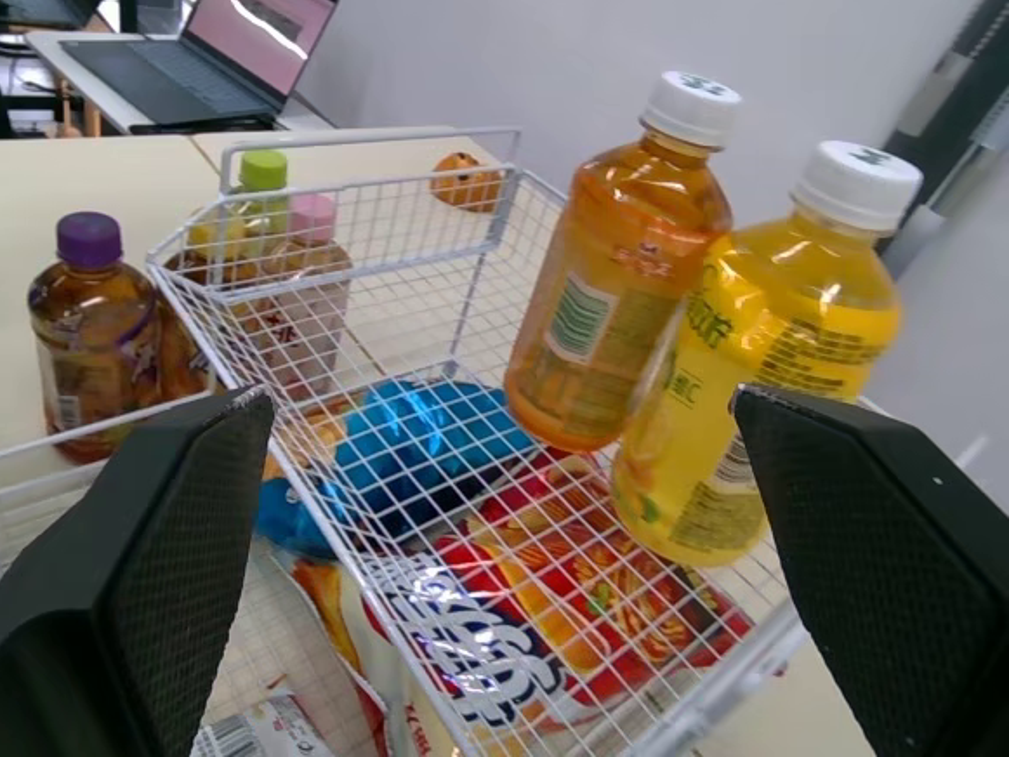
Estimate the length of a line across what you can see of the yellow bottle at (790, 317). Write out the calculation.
True span ≈ 15.4 cm
Edge pixels: (676, 560), (869, 150)
Span in pixels = √((869 − 676)² + (560 − 150)²) = 453 px
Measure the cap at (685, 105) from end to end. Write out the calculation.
True span ≈ 2.8 cm
Edge pixels: (652, 94), (733, 122)
Span in pixels = √((733 − 652)² + (122 − 94)²) = 86 px
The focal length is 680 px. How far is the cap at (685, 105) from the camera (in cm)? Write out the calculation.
Depth = focal length × true span ÷ span in pixels = 680 × 2.8 ÷ 86 = 22.1 cm
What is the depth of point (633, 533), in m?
0.266
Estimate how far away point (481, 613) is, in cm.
28.6
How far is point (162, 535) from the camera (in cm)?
6.5
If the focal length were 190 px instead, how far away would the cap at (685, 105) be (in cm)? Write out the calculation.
Depth = focal length × true span ÷ span in pixels = 190 × 2.8 ÷ 86 = 6.2 cm
